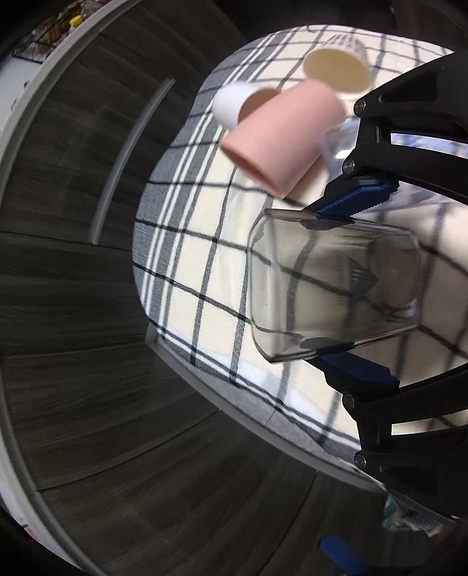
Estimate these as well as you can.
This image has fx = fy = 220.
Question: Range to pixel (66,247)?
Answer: ~0.460 meters

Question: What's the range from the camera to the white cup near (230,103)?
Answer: ~0.155 meters

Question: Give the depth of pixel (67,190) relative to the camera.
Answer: ~0.399 meters

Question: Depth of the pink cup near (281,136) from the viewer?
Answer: ~0.130 meters

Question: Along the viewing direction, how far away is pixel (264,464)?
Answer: ~0.480 meters

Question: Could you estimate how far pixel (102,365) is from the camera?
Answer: ~0.601 meters

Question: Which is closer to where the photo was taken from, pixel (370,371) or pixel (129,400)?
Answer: Pixel (370,371)

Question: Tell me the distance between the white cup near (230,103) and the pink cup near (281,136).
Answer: ~0.078 meters

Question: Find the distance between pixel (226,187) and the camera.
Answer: ~0.224 meters

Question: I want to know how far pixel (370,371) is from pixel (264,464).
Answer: ~0.629 meters

